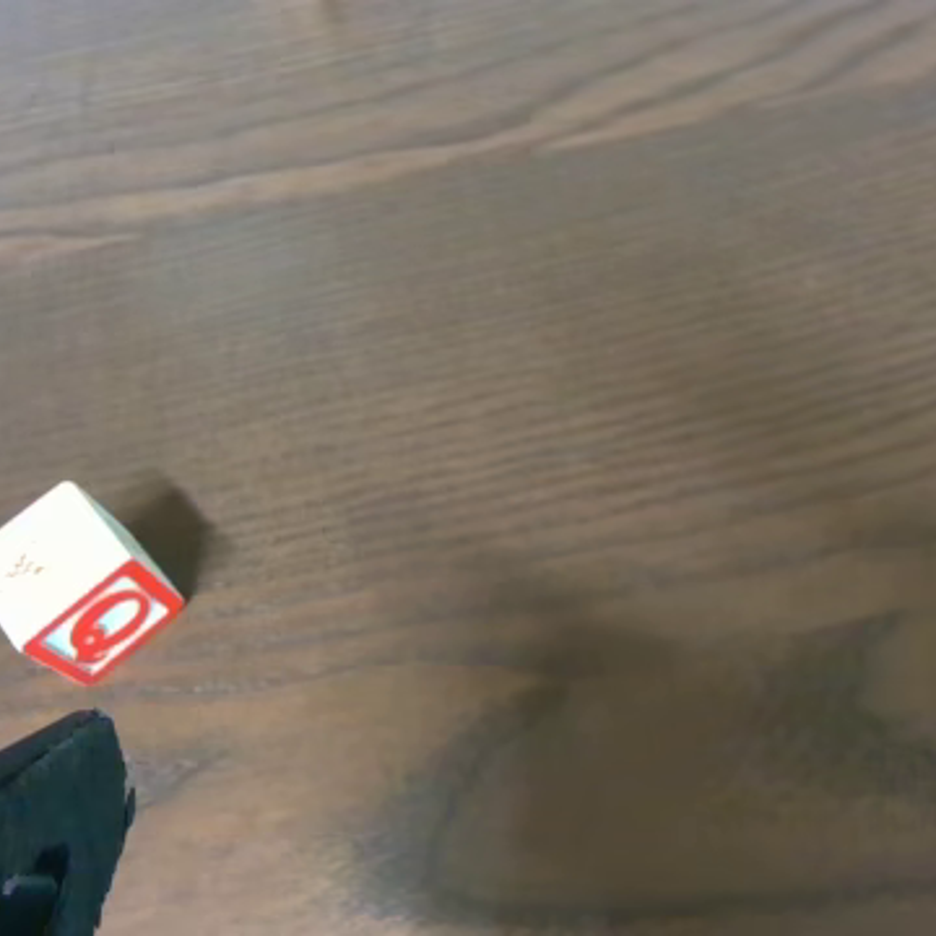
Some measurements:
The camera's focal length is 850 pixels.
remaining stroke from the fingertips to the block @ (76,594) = 3.4 inches
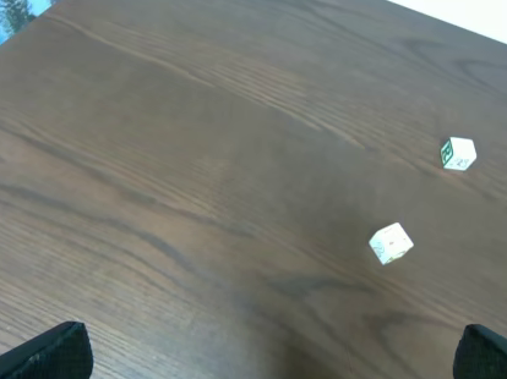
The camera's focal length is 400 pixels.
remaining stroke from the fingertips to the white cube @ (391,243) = 11.5 inches
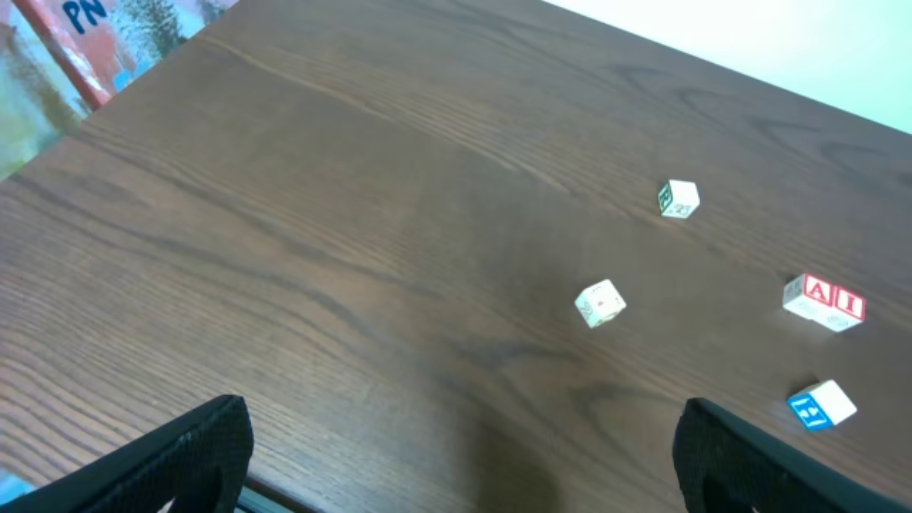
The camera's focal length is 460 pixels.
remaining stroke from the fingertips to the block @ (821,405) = 9.0 inches
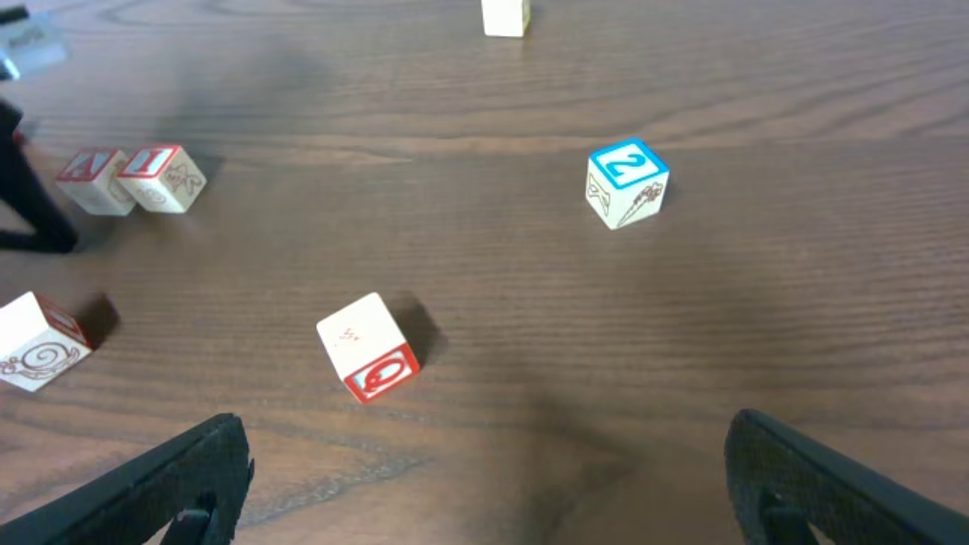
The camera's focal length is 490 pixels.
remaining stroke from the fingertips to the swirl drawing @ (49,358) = 4.8 inches
